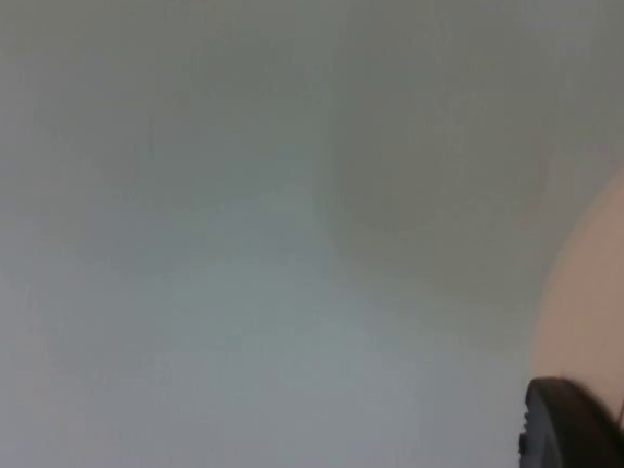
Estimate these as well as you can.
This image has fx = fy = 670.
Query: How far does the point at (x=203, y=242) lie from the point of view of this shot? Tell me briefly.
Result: Its depth is about 189 mm.
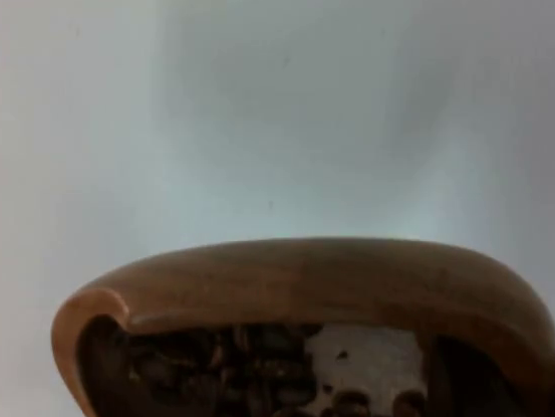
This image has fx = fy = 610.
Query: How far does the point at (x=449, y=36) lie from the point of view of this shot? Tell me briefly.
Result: Its depth is about 199 mm.
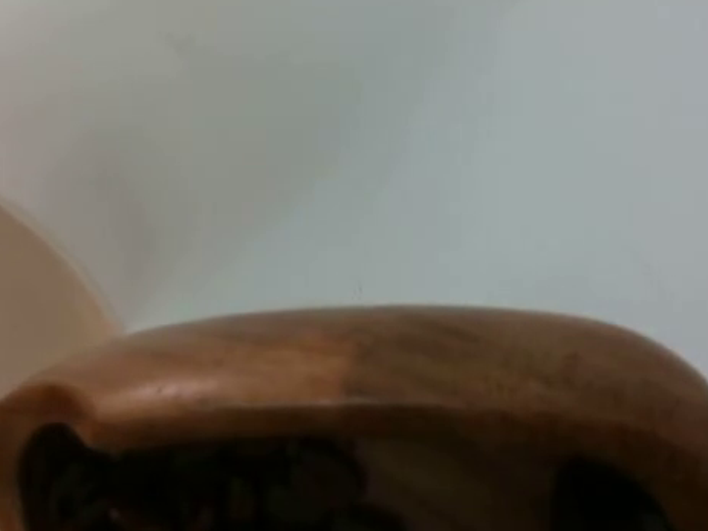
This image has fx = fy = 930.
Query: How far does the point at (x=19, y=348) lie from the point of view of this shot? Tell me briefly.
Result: Its depth is about 330 mm.
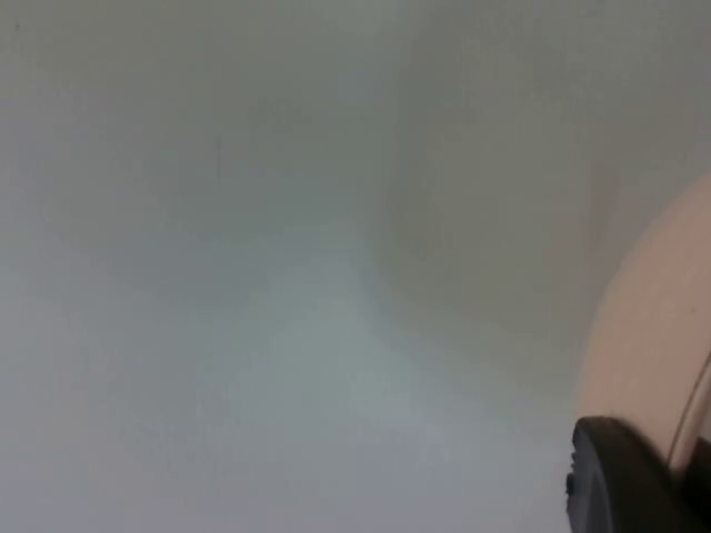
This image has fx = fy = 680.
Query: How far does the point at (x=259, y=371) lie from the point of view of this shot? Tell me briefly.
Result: Its depth is about 198 mm.
